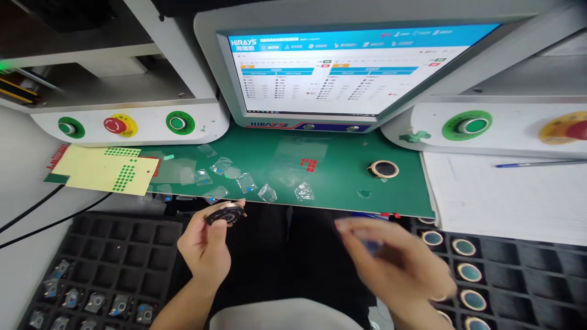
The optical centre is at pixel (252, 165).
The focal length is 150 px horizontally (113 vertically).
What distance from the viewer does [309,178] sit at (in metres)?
0.290

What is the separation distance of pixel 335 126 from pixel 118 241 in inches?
25.56

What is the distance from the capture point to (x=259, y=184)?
0.295m

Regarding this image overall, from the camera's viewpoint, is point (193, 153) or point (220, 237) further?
point (193, 153)

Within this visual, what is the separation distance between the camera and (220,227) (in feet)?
0.522

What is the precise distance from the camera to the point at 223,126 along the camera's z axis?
31.9 centimetres

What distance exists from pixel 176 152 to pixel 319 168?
12.68 inches

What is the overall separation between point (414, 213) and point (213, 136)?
0.419 m

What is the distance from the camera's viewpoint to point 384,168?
0.272 metres

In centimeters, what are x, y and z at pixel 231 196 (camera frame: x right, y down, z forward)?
(-4.2, 8.2, 29.4)

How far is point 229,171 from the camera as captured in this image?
12.28 inches

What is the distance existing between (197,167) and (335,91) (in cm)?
29.9

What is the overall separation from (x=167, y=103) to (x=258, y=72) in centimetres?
18.2

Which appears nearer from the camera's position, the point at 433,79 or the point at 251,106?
the point at 433,79

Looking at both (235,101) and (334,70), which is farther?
(235,101)

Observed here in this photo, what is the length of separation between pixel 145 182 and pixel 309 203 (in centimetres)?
35.3

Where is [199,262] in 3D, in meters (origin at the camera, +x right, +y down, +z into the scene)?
(-0.055, 0.134, 0.154)

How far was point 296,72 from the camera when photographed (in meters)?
0.177

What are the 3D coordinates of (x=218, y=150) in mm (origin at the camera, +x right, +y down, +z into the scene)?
(-78, -44, 331)

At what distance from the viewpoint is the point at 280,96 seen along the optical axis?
22.1 centimetres

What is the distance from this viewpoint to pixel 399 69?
0.159m
